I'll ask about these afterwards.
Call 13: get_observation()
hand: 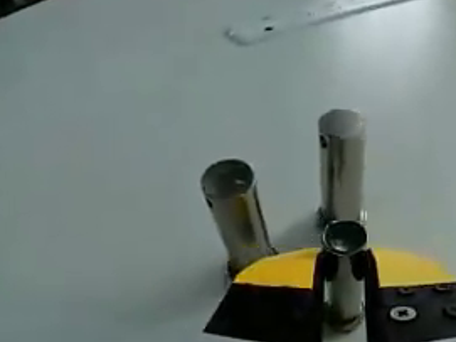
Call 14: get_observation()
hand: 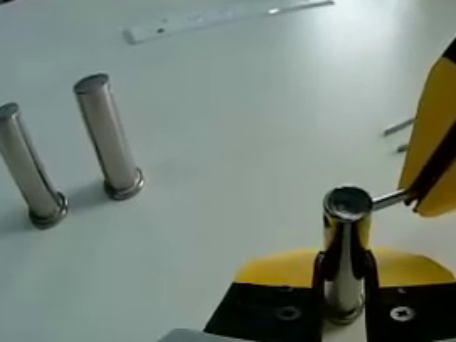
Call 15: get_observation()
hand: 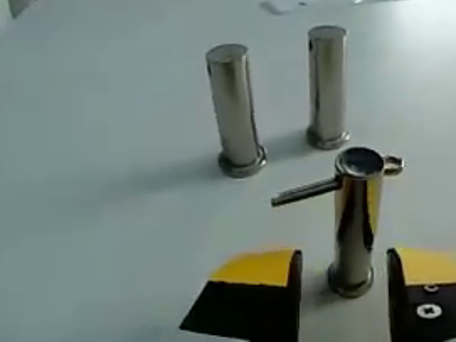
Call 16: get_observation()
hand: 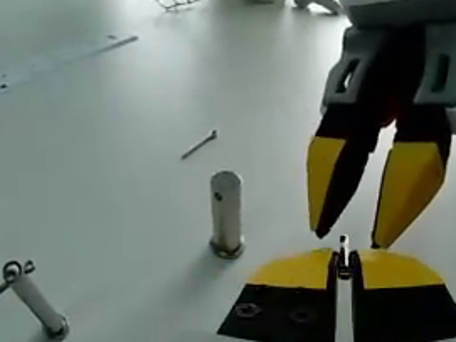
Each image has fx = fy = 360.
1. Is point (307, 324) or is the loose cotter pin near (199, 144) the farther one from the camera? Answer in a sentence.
Measured from the camera, the farther of point (307, 324) and the loose cotter pin near (199, 144) is the loose cotter pin near (199, 144).
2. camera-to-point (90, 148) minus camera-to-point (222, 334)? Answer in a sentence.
Depth-wise, point (90, 148) exceeds point (222, 334) by 10.5 inches.
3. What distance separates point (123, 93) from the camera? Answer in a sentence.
From where the picture was taken, point (123, 93) is about 17.0 inches away.
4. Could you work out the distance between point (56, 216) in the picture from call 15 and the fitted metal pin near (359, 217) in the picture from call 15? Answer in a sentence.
The direct distance between point (56, 216) in the picture from call 15 and the fitted metal pin near (359, 217) in the picture from call 15 works out to 6.3 inches.
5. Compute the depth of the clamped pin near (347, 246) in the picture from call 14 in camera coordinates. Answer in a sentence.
From the lens, the clamped pin near (347, 246) in the picture from call 14 is about 3.8 inches away.
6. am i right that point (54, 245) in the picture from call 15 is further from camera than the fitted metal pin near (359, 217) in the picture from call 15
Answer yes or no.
yes
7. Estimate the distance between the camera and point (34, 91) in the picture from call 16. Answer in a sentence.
The range from the camera to point (34, 91) in the picture from call 16 is 16.5 inches.
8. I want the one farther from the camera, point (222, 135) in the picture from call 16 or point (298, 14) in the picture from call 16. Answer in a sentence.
Measured from the camera, the farther of point (222, 135) in the picture from call 16 and point (298, 14) in the picture from call 16 is point (298, 14) in the picture from call 16.
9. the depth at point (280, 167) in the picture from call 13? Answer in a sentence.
The camera sees point (280, 167) in the picture from call 13 at a depth of 8.6 inches.
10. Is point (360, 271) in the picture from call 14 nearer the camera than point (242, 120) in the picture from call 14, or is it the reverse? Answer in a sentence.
In the comparison between point (360, 271) in the picture from call 14 and point (242, 120) in the picture from call 14, the closer to the camera is point (360, 271) in the picture from call 14.
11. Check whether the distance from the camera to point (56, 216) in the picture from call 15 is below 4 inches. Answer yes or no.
no
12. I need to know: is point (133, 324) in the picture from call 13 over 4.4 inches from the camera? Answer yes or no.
yes
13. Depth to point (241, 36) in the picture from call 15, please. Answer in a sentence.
Looking through the camera, point (241, 36) in the picture from call 15 is about 13.3 inches away.
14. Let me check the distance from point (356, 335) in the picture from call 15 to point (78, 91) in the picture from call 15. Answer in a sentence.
distance from point (356, 335) in the picture from call 15 to point (78, 91) in the picture from call 15 is roughly 10.9 inches
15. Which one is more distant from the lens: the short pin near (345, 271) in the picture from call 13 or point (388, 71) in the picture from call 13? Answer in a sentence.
Measured from the camera, the farther of the short pin near (345, 271) in the picture from call 13 and point (388, 71) in the picture from call 13 is point (388, 71) in the picture from call 13.
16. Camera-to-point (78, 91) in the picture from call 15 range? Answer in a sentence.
From the lens, point (78, 91) in the picture from call 15 is about 11.5 inches away.
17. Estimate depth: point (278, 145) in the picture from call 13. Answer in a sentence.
Point (278, 145) in the picture from call 13 lies at roughly 9.2 inches from the camera.
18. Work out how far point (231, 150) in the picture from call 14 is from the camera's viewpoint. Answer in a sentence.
By my estimate, point (231, 150) in the picture from call 14 is 8.7 inches from the camera.
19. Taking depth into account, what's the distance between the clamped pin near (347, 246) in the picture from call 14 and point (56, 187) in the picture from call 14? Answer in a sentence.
The real-world distance between the clamped pin near (347, 246) in the picture from call 14 and point (56, 187) in the picture from call 14 is approximately 7.2 inches.
